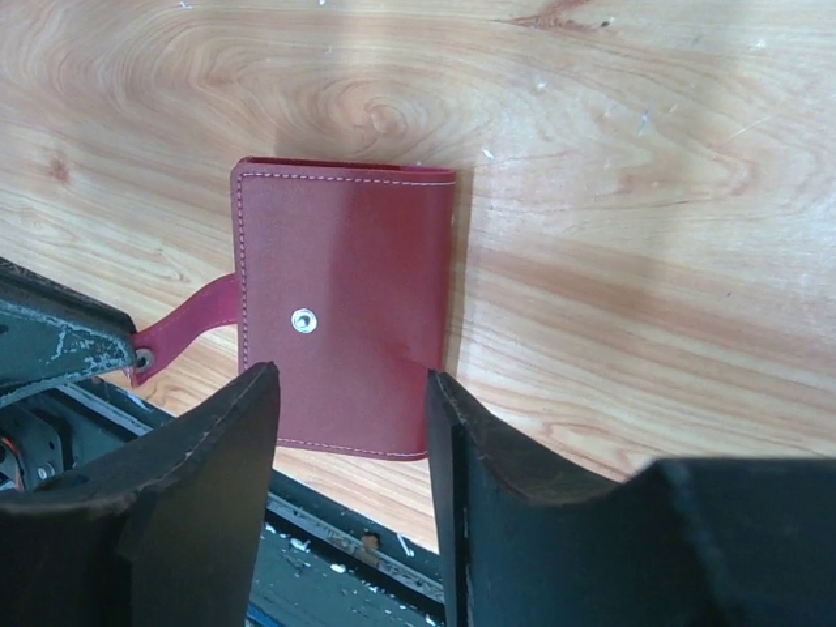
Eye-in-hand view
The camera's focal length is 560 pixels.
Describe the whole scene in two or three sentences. A dark red folded case with pale stitching and a metal snap lies on a wooden surface with a visible grain. Its strap sticks out to the left, where a dark green, worn-looking part covers or touches the end of it. Two dark gripper fingers reach in from the bottom of the picture.
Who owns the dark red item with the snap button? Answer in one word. Unknown
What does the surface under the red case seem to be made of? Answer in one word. Wood
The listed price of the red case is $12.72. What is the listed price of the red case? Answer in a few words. $12.72
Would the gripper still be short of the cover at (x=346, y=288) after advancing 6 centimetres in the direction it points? No.
